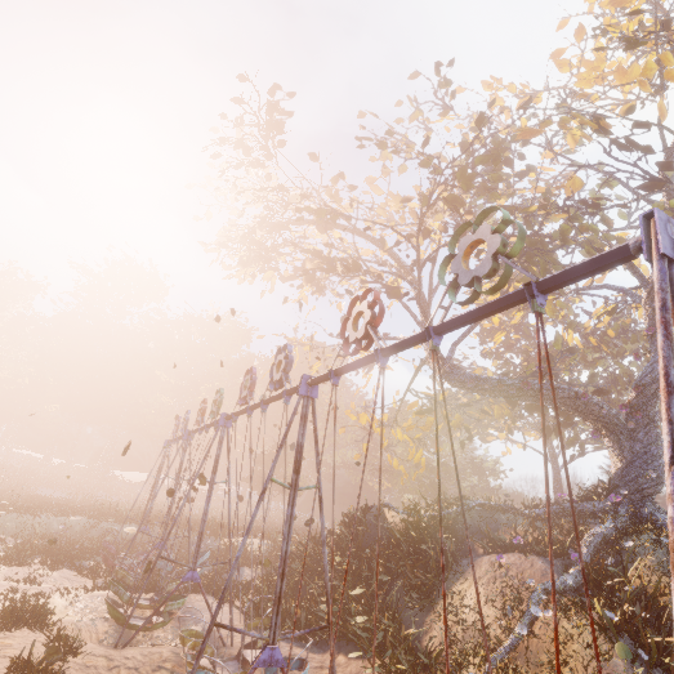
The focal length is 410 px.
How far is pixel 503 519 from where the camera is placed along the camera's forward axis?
52.7ft

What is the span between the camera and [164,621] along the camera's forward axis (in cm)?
1183

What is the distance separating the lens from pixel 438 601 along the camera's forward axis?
12.6m

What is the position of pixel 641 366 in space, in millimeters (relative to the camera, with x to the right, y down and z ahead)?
(29352, 2812, 41869)

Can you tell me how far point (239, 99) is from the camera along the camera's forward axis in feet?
64.5

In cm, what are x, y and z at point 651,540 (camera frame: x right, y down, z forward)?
(962, 625, 1334)

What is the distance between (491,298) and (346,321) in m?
19.8

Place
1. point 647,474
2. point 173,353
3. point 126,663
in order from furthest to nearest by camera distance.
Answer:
point 173,353
point 647,474
point 126,663

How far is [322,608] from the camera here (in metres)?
13.3

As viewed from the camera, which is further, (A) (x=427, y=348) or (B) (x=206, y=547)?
(B) (x=206, y=547)

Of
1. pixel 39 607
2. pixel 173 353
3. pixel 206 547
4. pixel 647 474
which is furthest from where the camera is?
pixel 173 353

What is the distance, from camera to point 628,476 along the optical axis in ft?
54.5

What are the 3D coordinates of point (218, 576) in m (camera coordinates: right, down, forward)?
(-5.81, 11.58, 19.77)

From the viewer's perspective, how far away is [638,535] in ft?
44.5

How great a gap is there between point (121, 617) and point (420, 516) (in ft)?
33.4

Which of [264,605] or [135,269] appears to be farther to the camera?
[135,269]

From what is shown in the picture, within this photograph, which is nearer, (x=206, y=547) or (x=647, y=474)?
(x=647, y=474)

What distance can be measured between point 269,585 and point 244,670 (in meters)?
7.17

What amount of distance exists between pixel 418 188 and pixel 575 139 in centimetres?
857

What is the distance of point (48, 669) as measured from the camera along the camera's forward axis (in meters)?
8.22

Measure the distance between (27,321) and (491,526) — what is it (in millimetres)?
75519

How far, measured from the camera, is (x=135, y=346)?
7166 cm

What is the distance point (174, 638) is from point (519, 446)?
4075 centimetres
